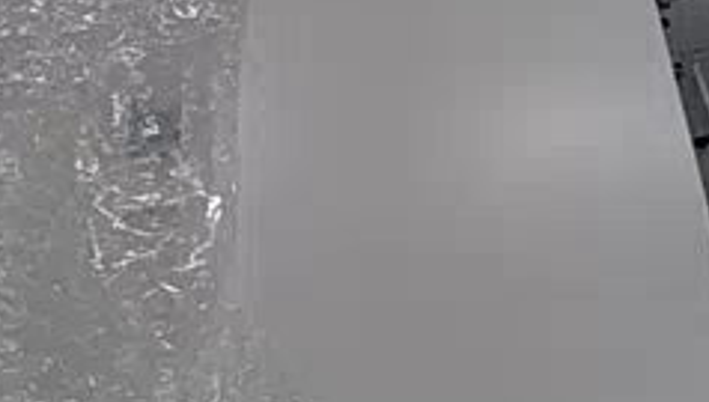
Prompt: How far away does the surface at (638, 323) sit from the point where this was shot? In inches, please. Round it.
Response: 16 inches, roughly.

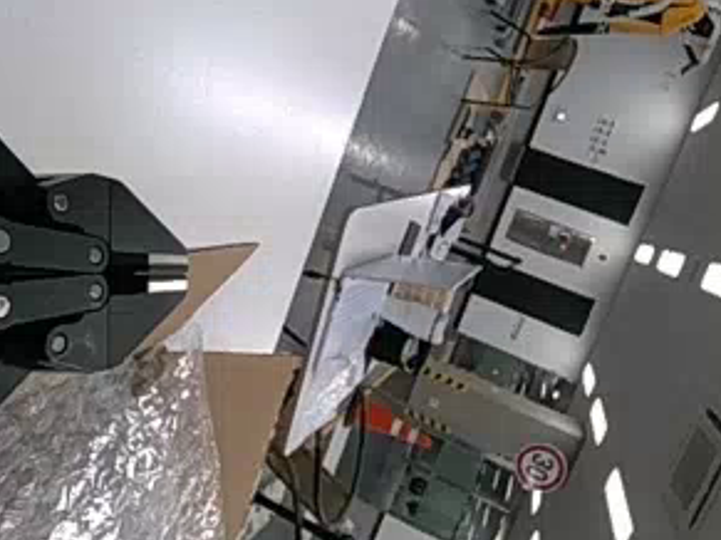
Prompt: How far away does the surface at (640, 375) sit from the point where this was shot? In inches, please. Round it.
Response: 240 inches, roughly.

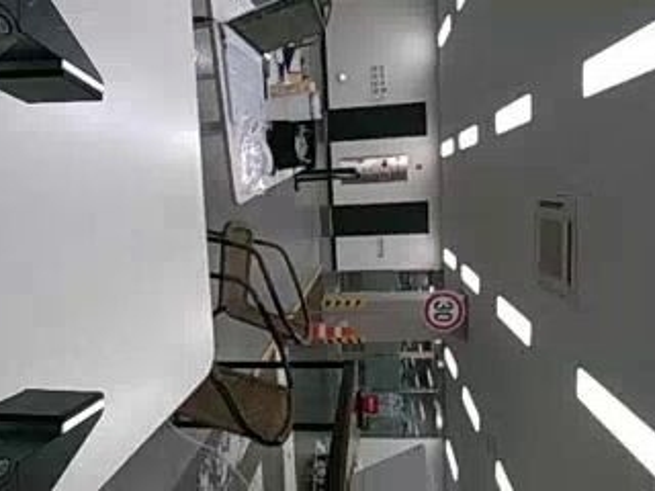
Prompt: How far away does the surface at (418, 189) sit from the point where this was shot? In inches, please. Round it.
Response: 398 inches, roughly.

